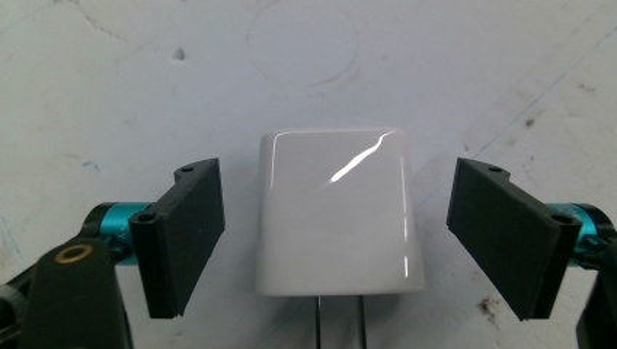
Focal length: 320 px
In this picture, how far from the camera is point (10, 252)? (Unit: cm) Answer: 11.3 cm.
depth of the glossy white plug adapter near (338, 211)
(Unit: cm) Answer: 8.9 cm.
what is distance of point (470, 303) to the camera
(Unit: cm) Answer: 10.7 cm.
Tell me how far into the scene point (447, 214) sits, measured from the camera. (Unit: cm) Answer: 11.6 cm.
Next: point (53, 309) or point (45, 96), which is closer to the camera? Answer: Point (53, 309).
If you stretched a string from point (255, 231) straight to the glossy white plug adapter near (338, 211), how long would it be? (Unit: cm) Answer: 3.9 cm.
